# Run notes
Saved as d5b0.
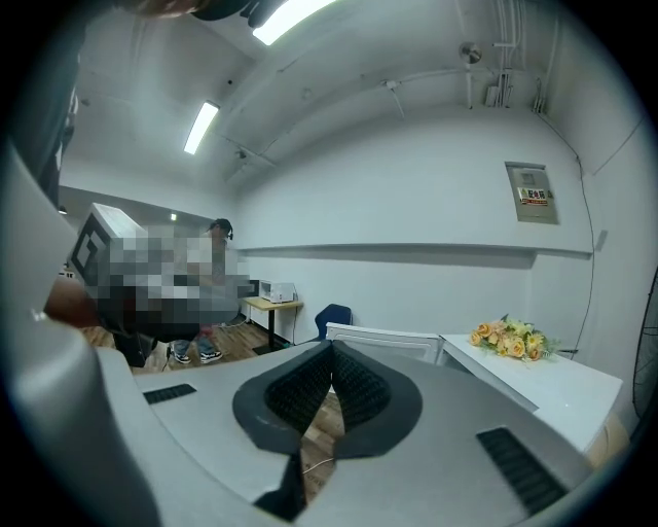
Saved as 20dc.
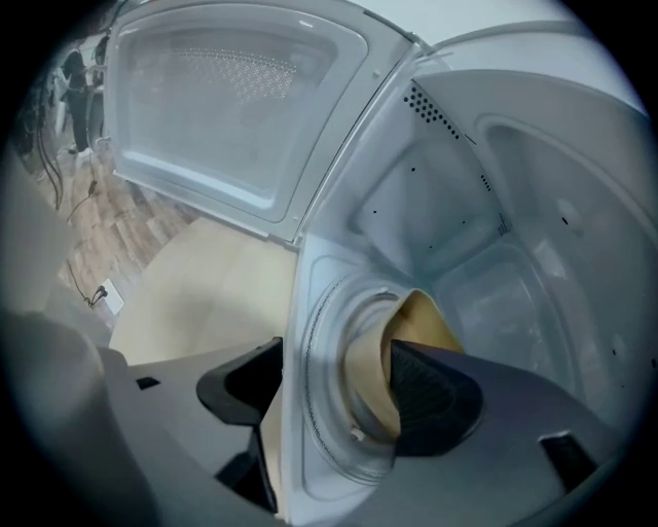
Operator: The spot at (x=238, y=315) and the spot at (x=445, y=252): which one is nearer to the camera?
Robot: The spot at (x=238, y=315) is closer to the camera.
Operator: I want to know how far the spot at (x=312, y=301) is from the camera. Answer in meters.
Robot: 0.15 m, roughly.
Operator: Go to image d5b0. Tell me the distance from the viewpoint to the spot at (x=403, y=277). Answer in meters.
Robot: Around 1.36 m.
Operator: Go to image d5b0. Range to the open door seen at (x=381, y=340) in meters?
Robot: It's about 0.42 m away.
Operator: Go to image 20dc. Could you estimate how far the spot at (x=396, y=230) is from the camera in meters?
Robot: Around 0.20 m.
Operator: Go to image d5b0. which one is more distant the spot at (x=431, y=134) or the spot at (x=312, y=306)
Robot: The spot at (x=312, y=306), it's more distant.
